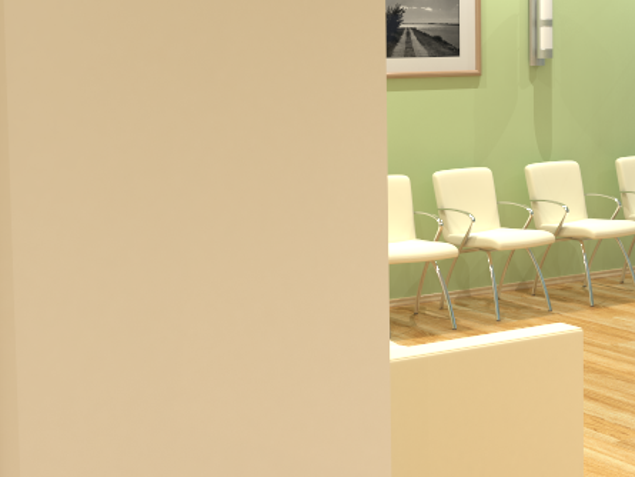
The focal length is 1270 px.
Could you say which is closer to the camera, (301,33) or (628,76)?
(301,33)

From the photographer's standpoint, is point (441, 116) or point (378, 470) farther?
point (441, 116)

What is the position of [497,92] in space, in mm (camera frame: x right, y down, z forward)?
(1217, -991, 8529)

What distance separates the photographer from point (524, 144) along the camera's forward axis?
870cm

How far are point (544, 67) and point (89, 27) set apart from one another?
20.9ft

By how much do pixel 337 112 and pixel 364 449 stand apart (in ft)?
2.82

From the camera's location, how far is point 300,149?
306 centimetres

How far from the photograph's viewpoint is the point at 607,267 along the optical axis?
9223 mm

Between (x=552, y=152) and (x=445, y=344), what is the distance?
5.11 m

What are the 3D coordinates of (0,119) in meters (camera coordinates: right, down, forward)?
(-0.67, -0.25, 2.67)

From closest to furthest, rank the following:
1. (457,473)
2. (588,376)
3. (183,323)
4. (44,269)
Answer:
1. (44,269)
2. (183,323)
3. (457,473)
4. (588,376)

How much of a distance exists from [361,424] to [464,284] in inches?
213

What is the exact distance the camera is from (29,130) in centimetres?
271

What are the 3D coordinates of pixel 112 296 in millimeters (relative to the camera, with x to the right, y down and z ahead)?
(-461, 129, 2853)

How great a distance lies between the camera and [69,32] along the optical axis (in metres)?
2.72

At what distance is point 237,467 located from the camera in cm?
307

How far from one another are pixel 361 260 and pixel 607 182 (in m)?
6.28

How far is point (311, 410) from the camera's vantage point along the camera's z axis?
3161mm

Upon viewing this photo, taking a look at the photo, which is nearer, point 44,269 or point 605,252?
point 44,269

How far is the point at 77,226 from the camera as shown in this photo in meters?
2.79

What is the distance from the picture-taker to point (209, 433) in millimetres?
3021

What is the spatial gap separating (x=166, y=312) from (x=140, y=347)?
3.9 inches

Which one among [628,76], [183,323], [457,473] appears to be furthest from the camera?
[628,76]
